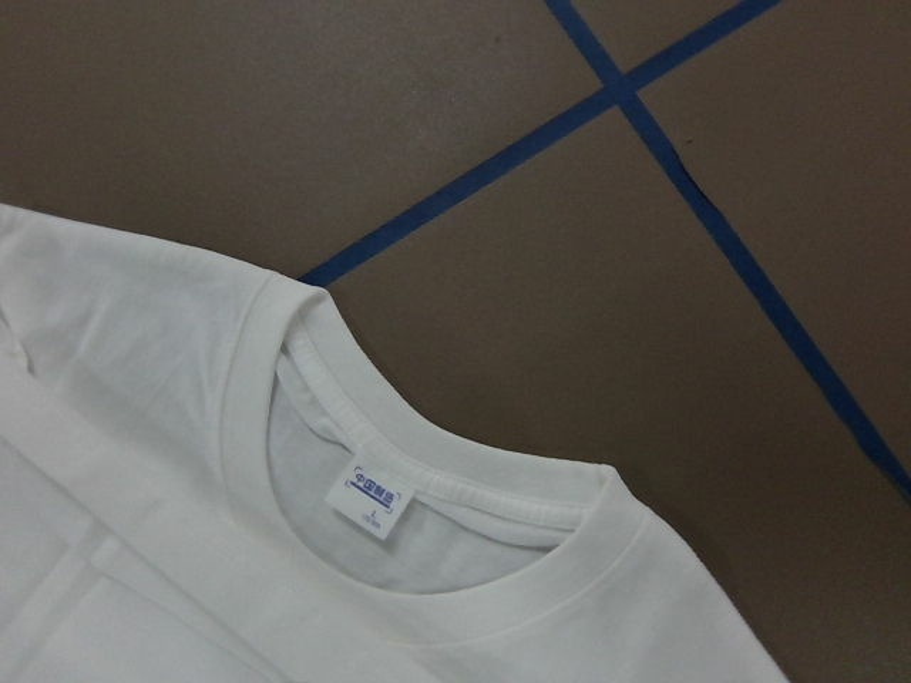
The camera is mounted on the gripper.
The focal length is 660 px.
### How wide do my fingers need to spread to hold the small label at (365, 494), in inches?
Looks like 1.2 inches.

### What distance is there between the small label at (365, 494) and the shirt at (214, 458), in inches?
Somewhere around 2.6 inches.

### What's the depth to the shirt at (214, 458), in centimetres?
Looks like 27.9 centimetres.

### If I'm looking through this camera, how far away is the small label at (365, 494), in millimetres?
Approximately 275 millimetres.

